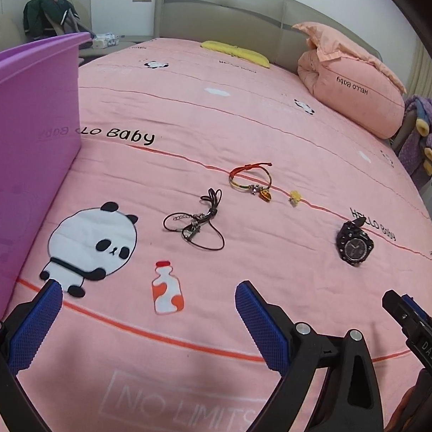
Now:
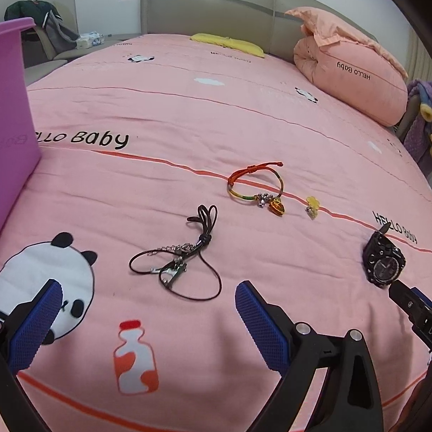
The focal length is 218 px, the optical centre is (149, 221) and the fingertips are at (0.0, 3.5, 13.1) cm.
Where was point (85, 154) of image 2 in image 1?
[120, 147]
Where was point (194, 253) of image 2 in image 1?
[205, 221]
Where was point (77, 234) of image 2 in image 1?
[121, 203]
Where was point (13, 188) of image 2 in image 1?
[62, 169]
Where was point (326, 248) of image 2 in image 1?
[303, 228]
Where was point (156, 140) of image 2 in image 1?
[176, 140]
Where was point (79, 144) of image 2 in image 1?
[114, 138]
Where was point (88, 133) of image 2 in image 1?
[120, 130]
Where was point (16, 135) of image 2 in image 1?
[60, 127]
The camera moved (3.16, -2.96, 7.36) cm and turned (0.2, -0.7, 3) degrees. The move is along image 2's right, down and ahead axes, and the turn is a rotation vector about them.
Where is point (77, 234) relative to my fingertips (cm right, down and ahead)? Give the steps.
In image 1: (121, 203)
Lens distortion: small
Without the rotation = (121, 203) rotated by (-0.2, 0.7, -3) degrees = (123, 205)
Disparity in x = 123 - 77 = 46 px
Pixels from centre = 123 - 149 = -26 px
Depth = (focal length * move right - pixels from centre * move ahead) / disparity = (218 * 3.16 - (-26) * 7.36) / 46 = (688.88 - (-191.36)) / 46 = 880.24 / 46 = 19.1 cm
Right of the camera ~ -6.6 cm
Down from the camera ~ 1.3 cm
Offset = (right, down, depth) - fingertips = (-6.6, 1.3, 19.1) - (0.0, 3.5, 13.1) = (-6.6, -2.2, 6.0) cm
If I closed now, would that point be between the fingertips? no
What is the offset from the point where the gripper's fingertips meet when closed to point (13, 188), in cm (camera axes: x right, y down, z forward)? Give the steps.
In image 1: (62, 169)
Lens distortion: too large to triangulate
Estimated depth ~ 20.0 cm
Right of the camera ~ -14.6 cm
Down from the camera ~ -3.6 cm
Offset = (right, down, depth) - fingertips = (-14.6, -3.6, 20.0) - (0.0, 3.5, 13.1) = (-14.6, -7.1, 6.9) cm
If I closed now, would that point be between the fingertips? no
